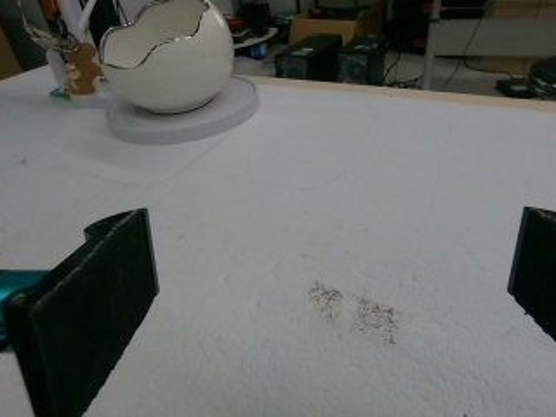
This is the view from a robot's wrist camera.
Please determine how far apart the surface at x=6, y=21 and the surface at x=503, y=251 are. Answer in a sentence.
The distance separating the surface at x=6, y=21 and the surface at x=503, y=251 is roughly 215.1 cm.

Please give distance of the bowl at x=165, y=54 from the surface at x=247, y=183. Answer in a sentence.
Taking depth into account, the bowl at x=165, y=54 and the surface at x=247, y=183 are 14.1 cm apart.

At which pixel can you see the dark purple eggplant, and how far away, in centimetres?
This photo doesn't show any dark purple eggplant.

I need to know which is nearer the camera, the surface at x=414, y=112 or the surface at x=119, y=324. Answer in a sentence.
Out of the surface at x=414, y=112 and the surface at x=119, y=324, closest to the camera is the surface at x=119, y=324.

